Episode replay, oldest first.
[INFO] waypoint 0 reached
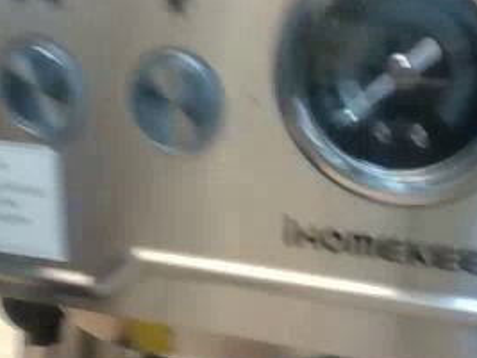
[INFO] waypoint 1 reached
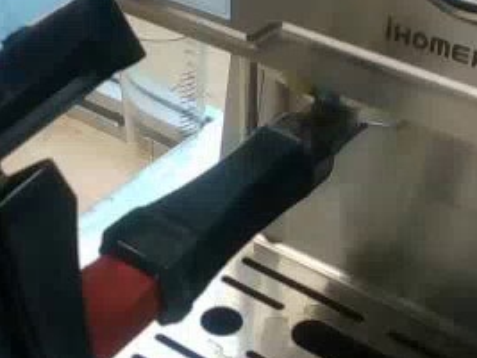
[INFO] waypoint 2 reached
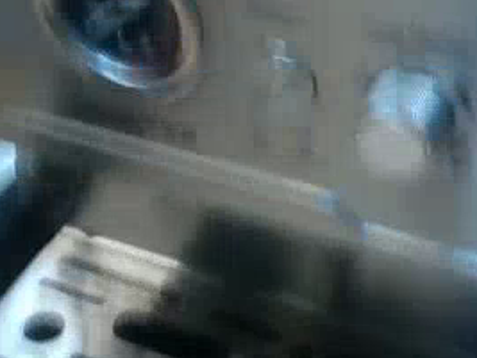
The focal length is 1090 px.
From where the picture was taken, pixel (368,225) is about 26.0 centimetres away.
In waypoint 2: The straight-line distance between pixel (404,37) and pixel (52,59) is 10.1 centimetres.
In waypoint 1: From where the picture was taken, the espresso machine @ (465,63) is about 27.2 centimetres away.
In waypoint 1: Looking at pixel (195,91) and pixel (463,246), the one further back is pixel (195,91).
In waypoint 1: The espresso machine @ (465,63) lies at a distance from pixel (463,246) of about 18.7 centimetres.
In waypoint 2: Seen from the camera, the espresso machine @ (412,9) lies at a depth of 21.2 centimetres.
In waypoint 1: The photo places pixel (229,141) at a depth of 50.6 centimetres.
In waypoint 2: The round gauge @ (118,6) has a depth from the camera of 25.1 centimetres.
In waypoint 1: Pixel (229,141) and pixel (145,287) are 22.6 centimetres apart.
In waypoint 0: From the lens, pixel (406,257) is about 20.6 centimetres away.
